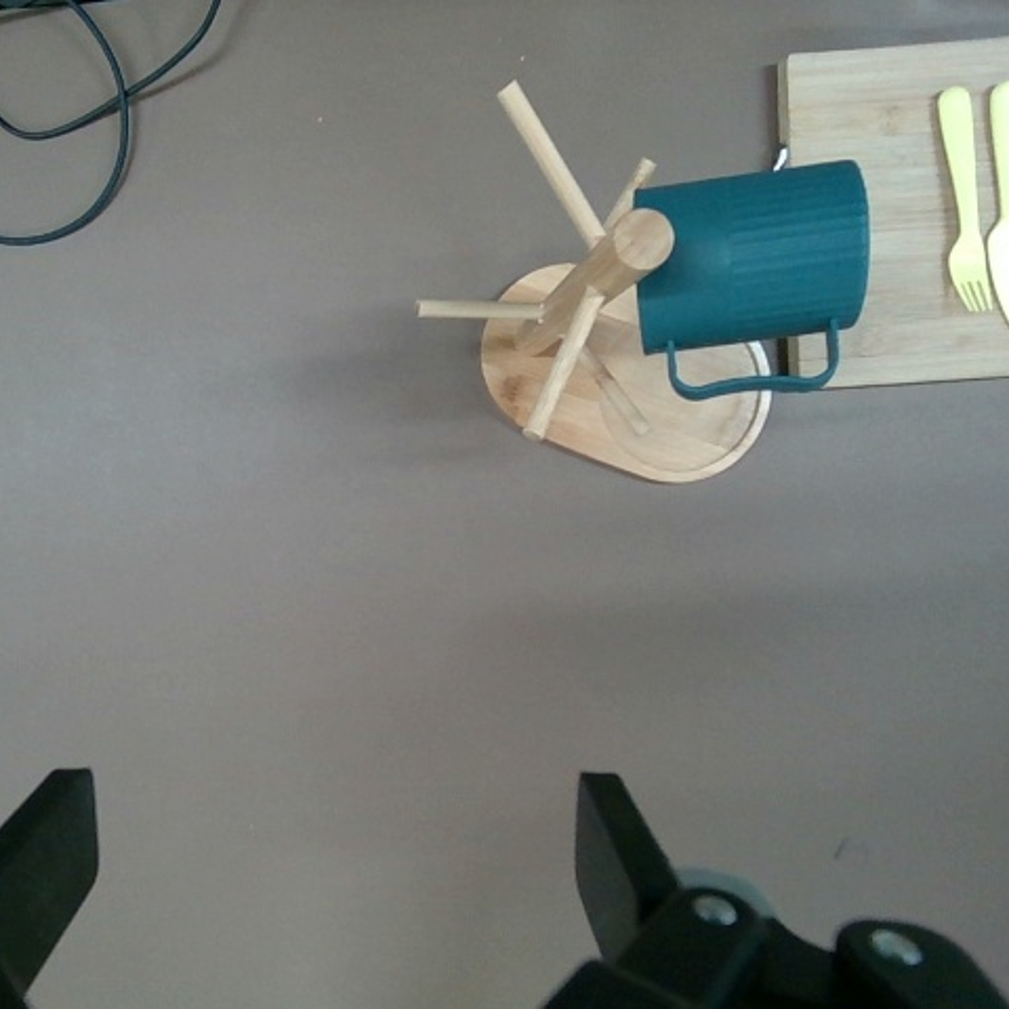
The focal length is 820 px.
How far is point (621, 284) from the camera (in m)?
0.358
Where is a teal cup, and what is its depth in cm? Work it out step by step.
Location: (770, 261)
Opposite edges: (637, 291), (867, 272)
Apparent span = √((867 − 637)² + (291 − 272)²) = 231 px
Real span ≈ 9.7 cm
Depth = focal length × real span / apparent span = 820 × 9.7 / 231 = 34.4 cm
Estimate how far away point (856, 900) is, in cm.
63.5
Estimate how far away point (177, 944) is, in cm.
64.7
